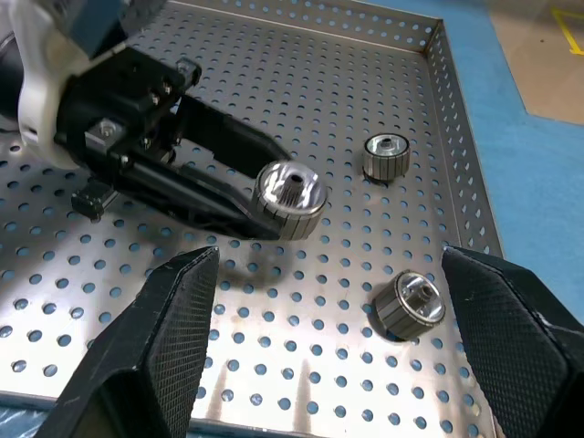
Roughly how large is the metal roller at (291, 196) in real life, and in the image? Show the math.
Actual size ≈ 3.6 cm
Edge pixels: (267, 166), (315, 226)
Apparent size = √((315 − 267)² + (226 − 166)²) = 77 px
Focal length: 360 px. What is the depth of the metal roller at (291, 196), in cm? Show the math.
Distance = focal length × actual size / apparent size = 360 × 3.6 / 77 = 16.8 cm
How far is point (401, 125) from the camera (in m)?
0.328
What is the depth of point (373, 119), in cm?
32.7
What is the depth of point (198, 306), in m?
0.085
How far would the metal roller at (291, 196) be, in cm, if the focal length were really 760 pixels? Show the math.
Distance = focal length × actual size / apparent size = 760 × 3.6 / 77 = 35.5 cm
